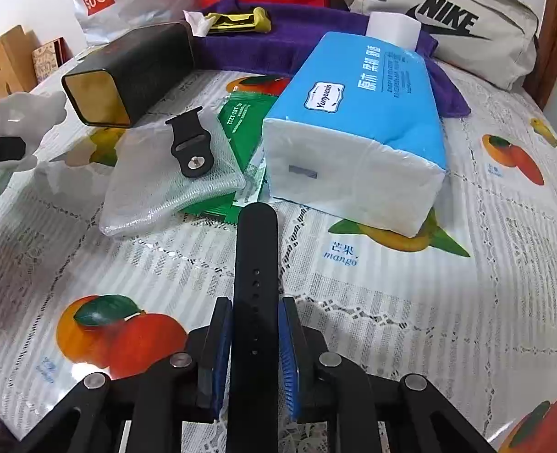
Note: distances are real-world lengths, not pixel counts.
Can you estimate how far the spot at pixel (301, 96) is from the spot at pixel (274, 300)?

97 mm.

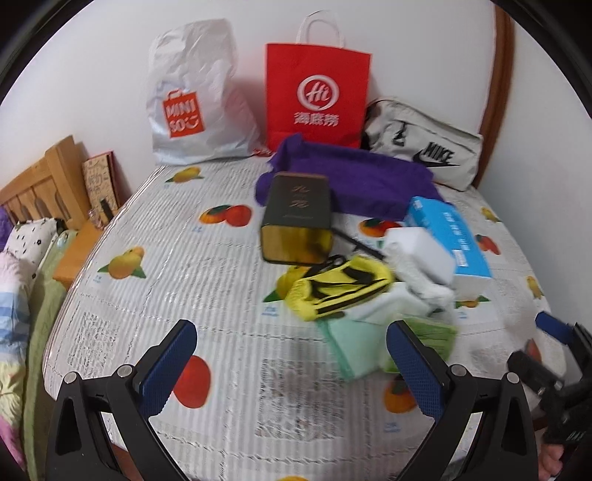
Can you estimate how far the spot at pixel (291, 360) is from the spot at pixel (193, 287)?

138 mm.

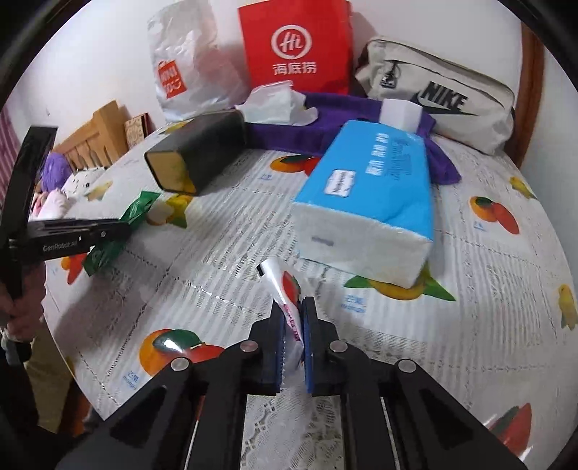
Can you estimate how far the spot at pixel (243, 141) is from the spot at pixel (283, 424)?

313 mm.

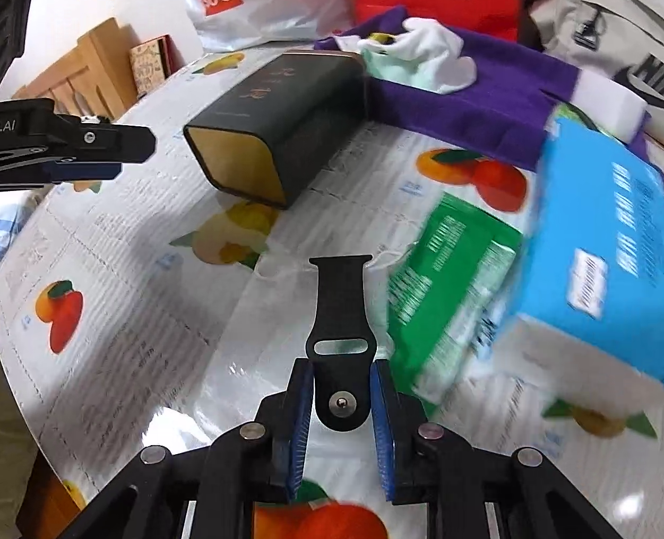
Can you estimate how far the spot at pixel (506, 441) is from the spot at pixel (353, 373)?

81 mm.

